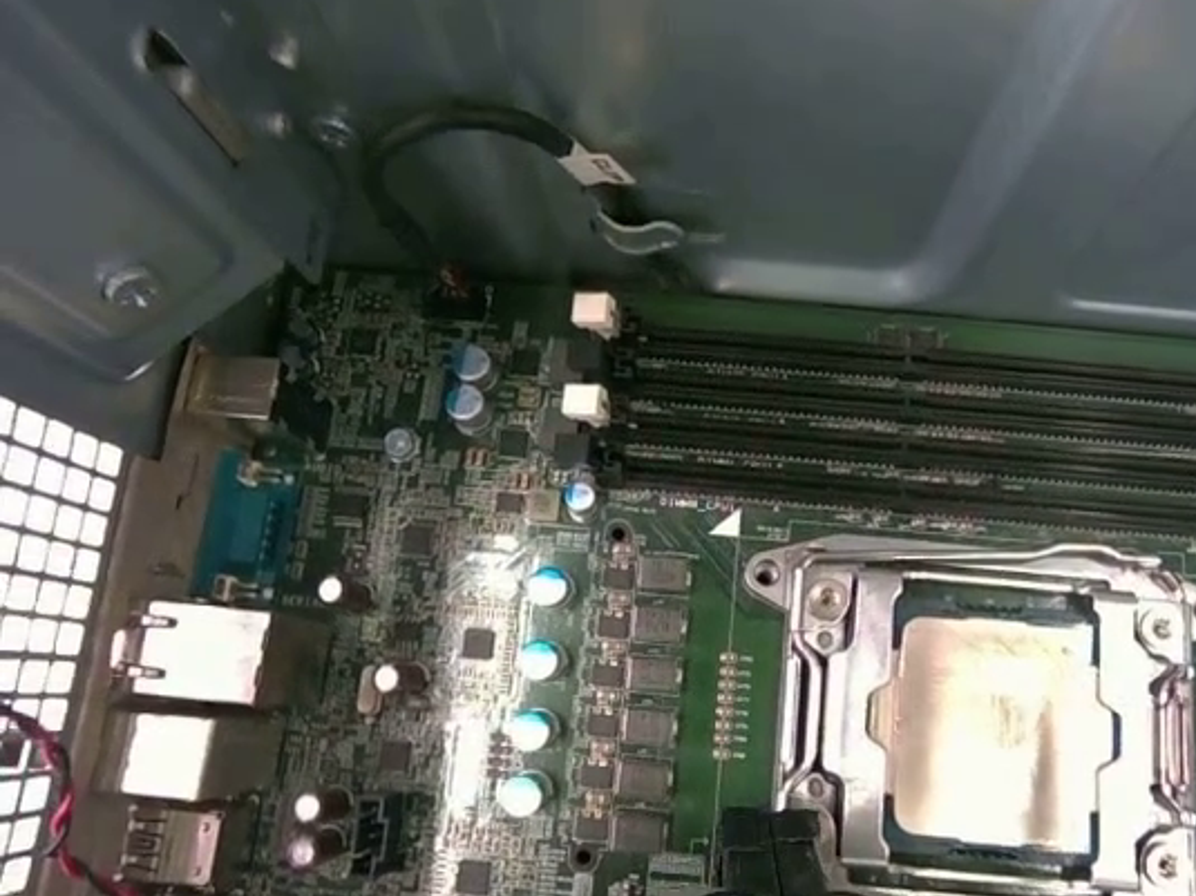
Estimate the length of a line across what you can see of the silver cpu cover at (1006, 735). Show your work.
Real size ≈ 8.3 cm
Edges: (781, 735), (1192, 735)
Size in the image = 1192 − 781 = 411 px
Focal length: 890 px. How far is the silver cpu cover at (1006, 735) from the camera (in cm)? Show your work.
Distance from the camera = focal length × real size ÷ size in the image = 890 × 8.3 ÷ 411 = 18.0 cm
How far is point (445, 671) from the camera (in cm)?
18.4
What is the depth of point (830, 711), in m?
0.178
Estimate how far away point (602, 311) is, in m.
0.181
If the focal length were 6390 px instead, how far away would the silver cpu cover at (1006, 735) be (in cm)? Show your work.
Distance from the camera = focal length × real size ÷ size in the image = 6390 × 8.3 ÷ 411 = 129.0 cm
